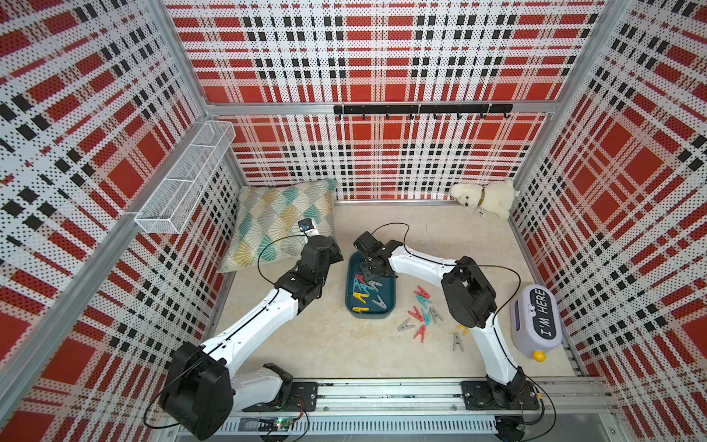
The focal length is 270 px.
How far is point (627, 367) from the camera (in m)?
0.705
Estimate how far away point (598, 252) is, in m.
0.786
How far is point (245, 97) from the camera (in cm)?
90.5
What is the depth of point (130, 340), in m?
0.635
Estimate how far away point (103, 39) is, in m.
0.583
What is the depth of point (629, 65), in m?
0.695
